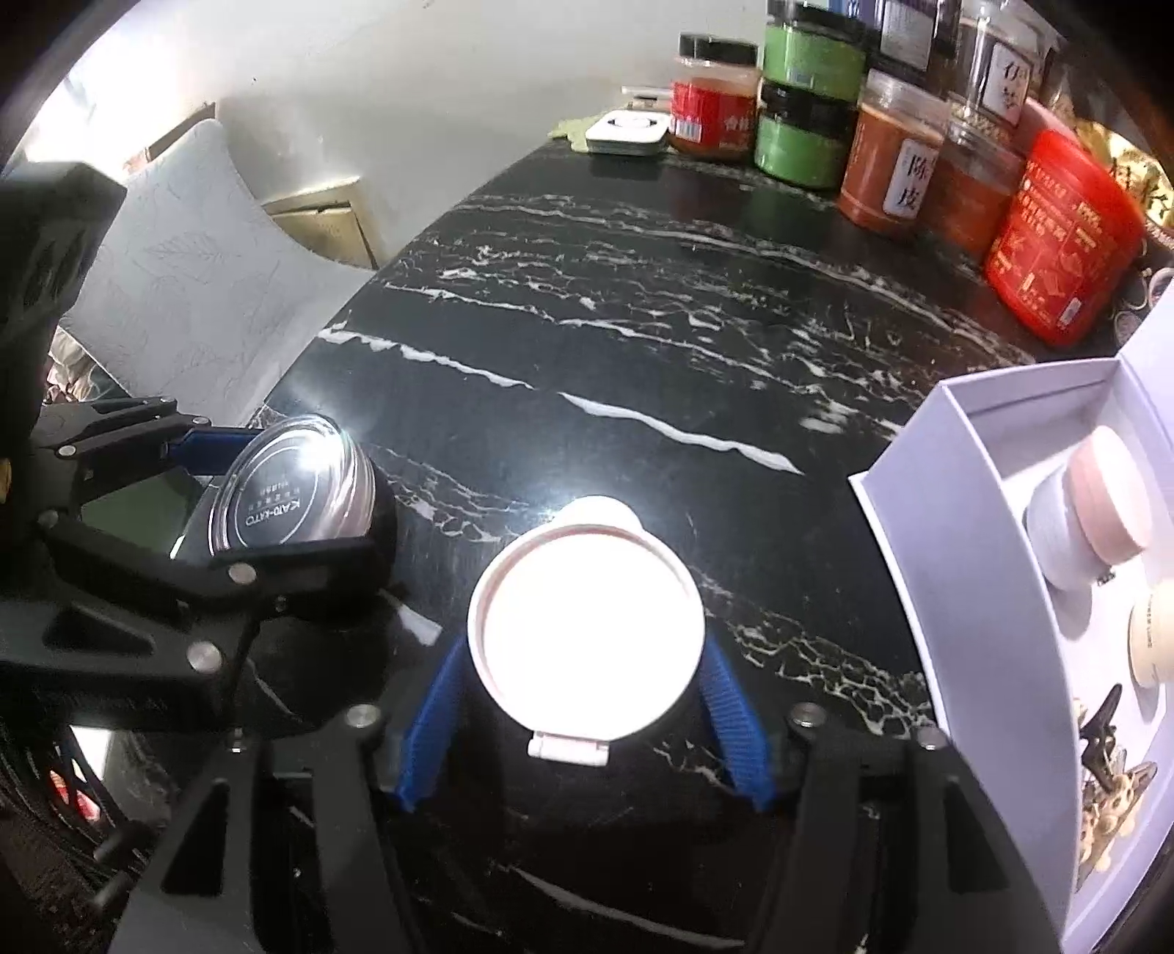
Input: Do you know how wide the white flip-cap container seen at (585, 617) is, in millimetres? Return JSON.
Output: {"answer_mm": 58}
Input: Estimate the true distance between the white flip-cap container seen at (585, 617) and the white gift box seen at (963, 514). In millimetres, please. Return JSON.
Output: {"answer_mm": 110}
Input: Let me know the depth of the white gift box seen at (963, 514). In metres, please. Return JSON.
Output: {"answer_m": 0.092}
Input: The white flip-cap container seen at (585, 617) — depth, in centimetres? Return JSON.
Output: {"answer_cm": 11.2}
